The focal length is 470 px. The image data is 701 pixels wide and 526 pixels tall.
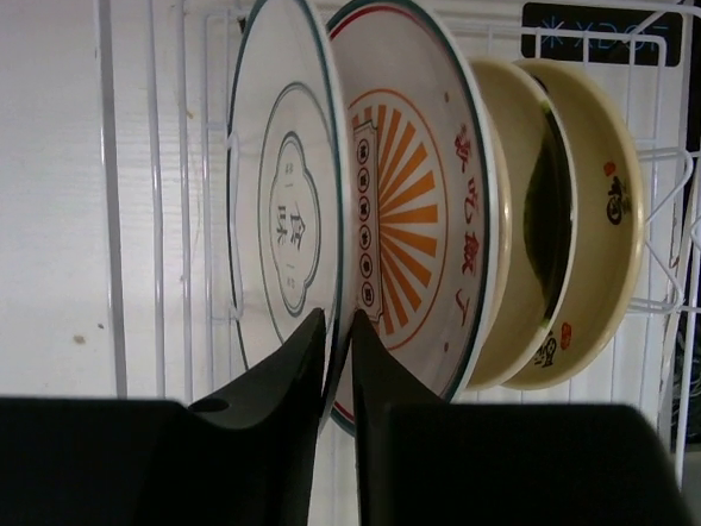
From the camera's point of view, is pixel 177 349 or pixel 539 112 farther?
pixel 177 349

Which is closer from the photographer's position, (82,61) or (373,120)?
(373,120)

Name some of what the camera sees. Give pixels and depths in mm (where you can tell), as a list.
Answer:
- orange sunburst [413, 213]: 173 mm
- white wire dish rack [108, 154]

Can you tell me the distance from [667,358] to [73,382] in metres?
0.397

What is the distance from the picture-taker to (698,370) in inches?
12.71

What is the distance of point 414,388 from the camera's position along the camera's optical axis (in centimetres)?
8.9

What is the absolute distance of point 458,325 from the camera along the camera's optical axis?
0.143 metres

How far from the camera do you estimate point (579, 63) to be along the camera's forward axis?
11.60 inches

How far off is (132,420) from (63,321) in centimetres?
29.2

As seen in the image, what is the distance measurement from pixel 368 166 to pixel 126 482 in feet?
0.558

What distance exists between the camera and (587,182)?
0.581ft

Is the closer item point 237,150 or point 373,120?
point 373,120

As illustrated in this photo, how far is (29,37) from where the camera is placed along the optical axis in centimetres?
26.8

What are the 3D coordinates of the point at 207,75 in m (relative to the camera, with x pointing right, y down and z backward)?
(-0.085, -0.111, -0.278)

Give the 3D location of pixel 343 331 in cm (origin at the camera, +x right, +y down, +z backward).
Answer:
(-0.2, 1.9, -12.9)

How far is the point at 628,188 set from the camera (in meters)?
0.158

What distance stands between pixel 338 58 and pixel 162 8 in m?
0.146

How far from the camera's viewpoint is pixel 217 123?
281 millimetres
